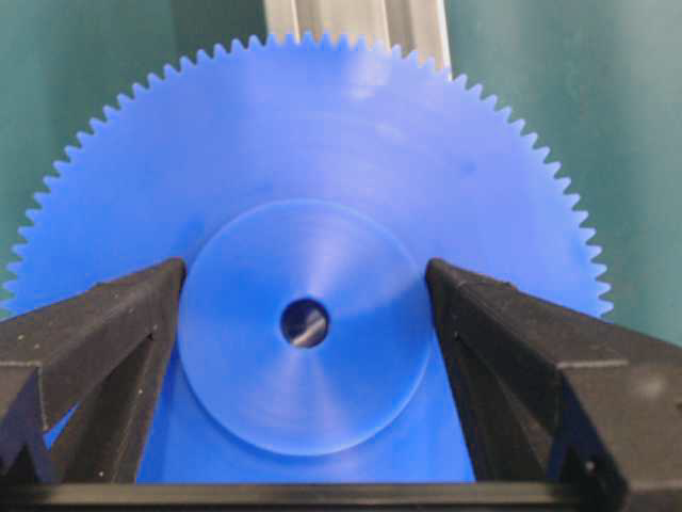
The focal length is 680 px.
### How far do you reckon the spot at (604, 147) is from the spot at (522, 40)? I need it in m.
0.049 meters

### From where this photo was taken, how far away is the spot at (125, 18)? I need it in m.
0.256 meters

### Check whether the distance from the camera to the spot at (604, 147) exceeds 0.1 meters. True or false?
true

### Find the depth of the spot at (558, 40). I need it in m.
0.243 meters

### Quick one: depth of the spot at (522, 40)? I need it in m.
0.245 meters

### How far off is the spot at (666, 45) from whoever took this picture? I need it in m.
0.239 meters

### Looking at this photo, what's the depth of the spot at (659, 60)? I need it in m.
0.240 meters

